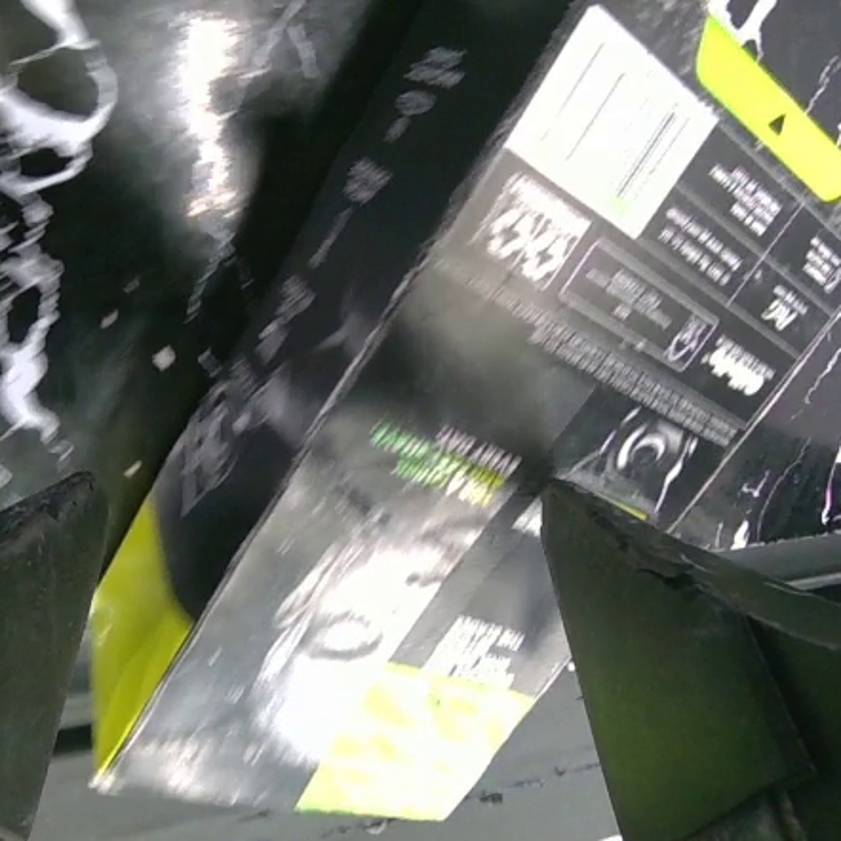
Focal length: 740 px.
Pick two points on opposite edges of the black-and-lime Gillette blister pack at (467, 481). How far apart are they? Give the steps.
True size ≈ 17.9 cm
Edges: (288, 807), (723, 19)
Size in pixels = √((723 - 288)² + (807 - 19)²) = 900 px
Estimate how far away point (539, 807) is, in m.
0.305
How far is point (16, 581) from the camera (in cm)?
10.7
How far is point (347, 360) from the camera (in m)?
0.126
